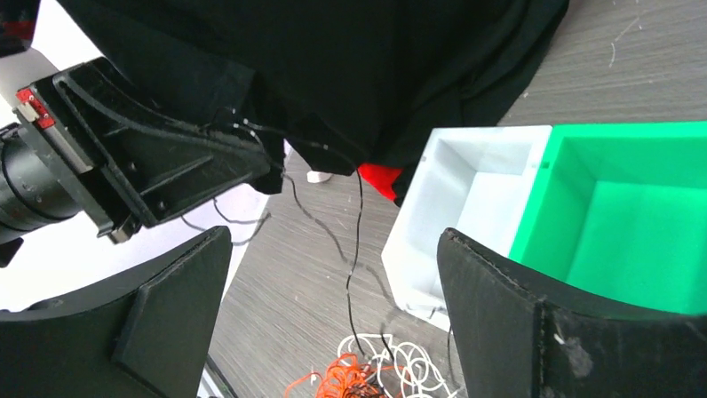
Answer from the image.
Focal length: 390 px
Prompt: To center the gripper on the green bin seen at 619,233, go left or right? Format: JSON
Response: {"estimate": "right"}

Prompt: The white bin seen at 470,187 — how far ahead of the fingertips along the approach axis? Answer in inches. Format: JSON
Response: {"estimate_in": 7.5}

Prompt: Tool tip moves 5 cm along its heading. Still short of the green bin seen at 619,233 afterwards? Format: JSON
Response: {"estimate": true}

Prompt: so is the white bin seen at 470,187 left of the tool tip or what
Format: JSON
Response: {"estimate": false}

